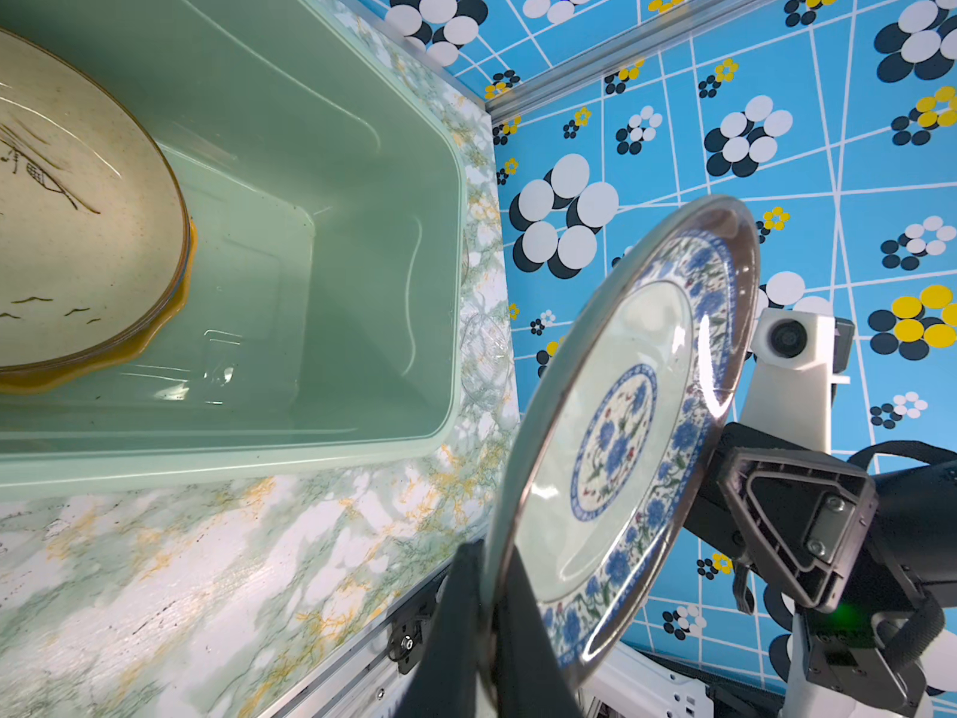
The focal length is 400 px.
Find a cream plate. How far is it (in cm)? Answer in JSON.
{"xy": [39, 220], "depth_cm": 24.8}
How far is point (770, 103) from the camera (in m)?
0.62
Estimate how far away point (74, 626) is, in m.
0.27
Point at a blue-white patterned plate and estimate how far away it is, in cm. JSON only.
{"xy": [629, 407], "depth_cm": 14.4}
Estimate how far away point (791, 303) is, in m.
0.61
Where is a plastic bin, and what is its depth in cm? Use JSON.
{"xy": [298, 370], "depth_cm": 42.4}
